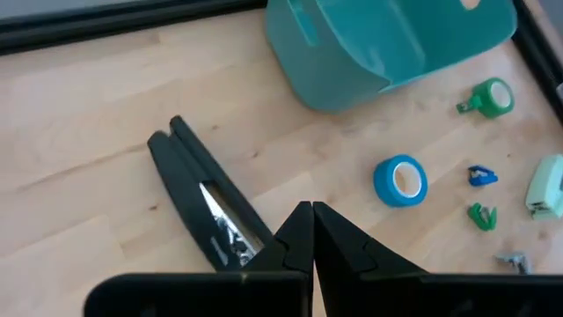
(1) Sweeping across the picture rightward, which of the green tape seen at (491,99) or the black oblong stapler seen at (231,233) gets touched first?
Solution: The black oblong stapler
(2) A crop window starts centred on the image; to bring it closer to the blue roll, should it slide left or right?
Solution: Right
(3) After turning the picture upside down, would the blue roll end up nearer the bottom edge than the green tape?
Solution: No
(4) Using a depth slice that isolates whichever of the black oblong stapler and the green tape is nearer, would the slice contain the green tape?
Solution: No
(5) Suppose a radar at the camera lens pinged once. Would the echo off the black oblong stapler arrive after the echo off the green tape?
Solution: No
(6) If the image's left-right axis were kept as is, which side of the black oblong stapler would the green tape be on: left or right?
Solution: Right
